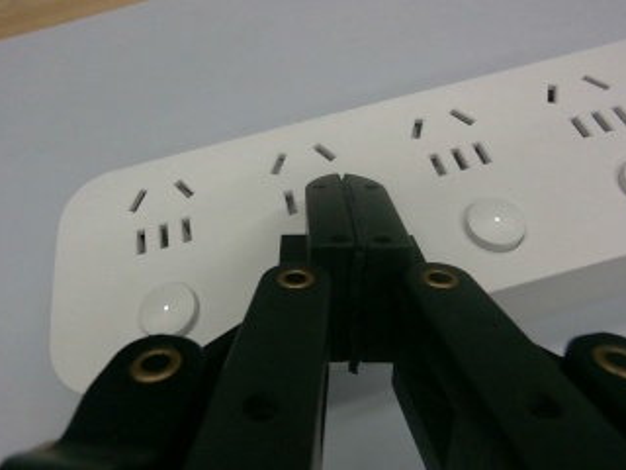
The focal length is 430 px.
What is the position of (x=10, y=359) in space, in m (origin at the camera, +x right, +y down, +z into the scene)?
(-0.099, 0.041, 0.138)

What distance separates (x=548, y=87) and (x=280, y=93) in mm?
107

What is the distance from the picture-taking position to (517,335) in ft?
0.207

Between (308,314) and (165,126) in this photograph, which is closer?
(308,314)

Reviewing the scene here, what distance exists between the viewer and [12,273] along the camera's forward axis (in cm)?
15.5

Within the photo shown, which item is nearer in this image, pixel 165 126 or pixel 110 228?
pixel 110 228

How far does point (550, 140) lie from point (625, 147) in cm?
1.9

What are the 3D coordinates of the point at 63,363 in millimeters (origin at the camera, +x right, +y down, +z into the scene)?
(-59, 30, 100)

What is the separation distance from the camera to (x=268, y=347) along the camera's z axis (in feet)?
0.201

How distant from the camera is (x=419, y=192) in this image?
0.114m

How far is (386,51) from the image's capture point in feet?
0.646

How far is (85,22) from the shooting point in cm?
23.9

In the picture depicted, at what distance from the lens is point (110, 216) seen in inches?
4.75

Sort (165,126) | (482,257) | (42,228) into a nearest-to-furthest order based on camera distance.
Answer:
(482,257)
(42,228)
(165,126)

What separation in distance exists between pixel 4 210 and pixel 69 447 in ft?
0.528

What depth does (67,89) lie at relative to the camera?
8.21 inches

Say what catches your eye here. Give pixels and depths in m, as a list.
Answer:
- button (493, 224): 0.105 m
- white power strip (407, 187): 0.115 m

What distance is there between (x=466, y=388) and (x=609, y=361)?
0.075ft
